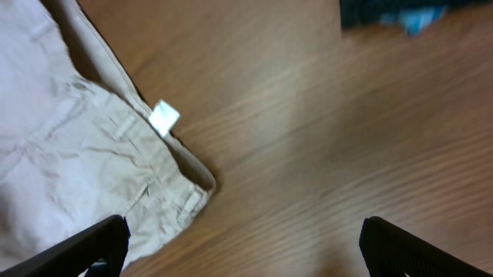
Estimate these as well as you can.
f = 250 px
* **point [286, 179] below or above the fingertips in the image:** above
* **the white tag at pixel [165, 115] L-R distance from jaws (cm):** 12 to the left
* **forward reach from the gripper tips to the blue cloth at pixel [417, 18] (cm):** 21
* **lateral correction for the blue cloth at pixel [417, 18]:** right
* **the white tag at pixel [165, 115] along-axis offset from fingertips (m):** 0.28
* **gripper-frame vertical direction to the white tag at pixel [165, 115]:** down
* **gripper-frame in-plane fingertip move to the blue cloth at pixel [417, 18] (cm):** 17 to the right, 8 up
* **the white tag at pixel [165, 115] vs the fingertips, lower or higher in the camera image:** higher
